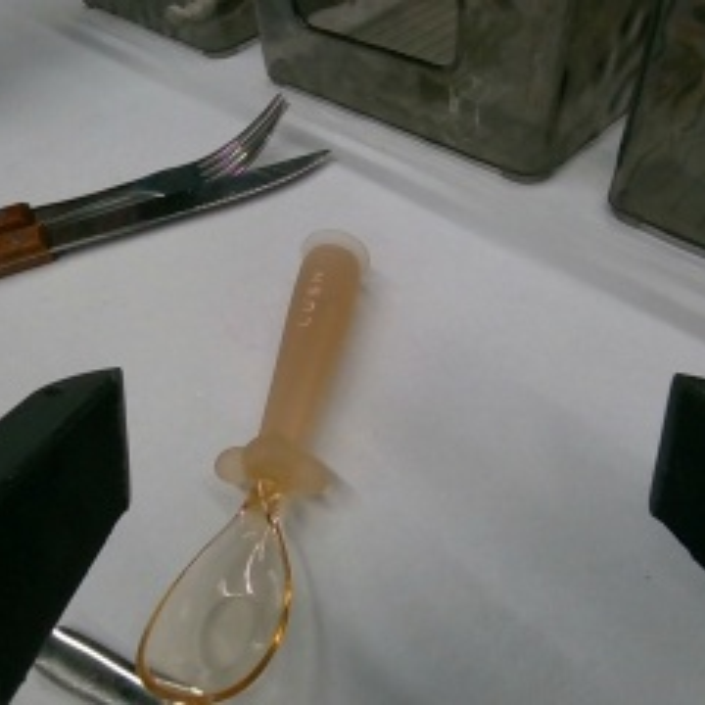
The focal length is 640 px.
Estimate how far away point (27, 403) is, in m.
0.08
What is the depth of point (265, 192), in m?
0.24
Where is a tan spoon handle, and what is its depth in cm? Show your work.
Position in the image: (336, 259)
Edge pixels: (283, 329), (342, 346)
Size in pixels = sqrt((342 - 283)**2 + (346 - 329)**2) = 61 px
Real size ~ 1.7 cm
Depth = focal length * real size / size in pixels = 640 * 1.7 / 61 = 17.8 cm
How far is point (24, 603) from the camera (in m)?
0.07
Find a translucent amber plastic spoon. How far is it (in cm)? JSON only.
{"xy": [215, 630], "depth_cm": 13.2}
